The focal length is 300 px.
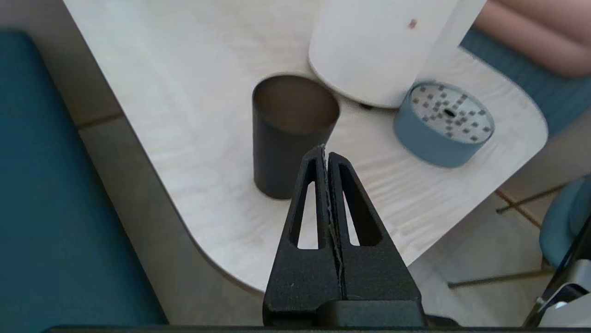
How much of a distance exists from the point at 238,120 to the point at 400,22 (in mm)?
229

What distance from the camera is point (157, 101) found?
394 millimetres

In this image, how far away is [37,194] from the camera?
58.9 centimetres

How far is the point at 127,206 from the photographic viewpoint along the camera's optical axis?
3.717 feet

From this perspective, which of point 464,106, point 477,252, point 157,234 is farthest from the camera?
point 477,252

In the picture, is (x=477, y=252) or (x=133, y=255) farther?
(x=477, y=252)

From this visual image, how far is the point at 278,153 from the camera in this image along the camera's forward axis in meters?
0.268

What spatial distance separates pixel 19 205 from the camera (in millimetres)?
571

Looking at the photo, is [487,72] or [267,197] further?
[487,72]

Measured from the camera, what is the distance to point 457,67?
61.0cm

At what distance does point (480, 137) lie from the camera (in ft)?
1.278

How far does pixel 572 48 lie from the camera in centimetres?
96.3

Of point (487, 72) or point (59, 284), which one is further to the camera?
point (487, 72)

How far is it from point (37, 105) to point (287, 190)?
0.768 metres

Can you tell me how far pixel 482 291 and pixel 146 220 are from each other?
128.0 cm

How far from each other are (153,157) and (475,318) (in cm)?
120.0

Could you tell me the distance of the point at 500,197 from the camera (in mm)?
1435

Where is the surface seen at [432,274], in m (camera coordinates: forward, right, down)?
(1.139, 0.510, 0.391)

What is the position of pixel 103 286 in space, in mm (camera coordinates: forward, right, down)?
(507, -327, 195)

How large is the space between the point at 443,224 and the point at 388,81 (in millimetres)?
197

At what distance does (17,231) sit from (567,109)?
1601 millimetres

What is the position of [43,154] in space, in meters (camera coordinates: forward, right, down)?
(0.646, -0.545, -0.035)

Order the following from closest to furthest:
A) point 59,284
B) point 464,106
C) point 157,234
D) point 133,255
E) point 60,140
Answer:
point 464,106 < point 59,284 < point 133,255 < point 60,140 < point 157,234
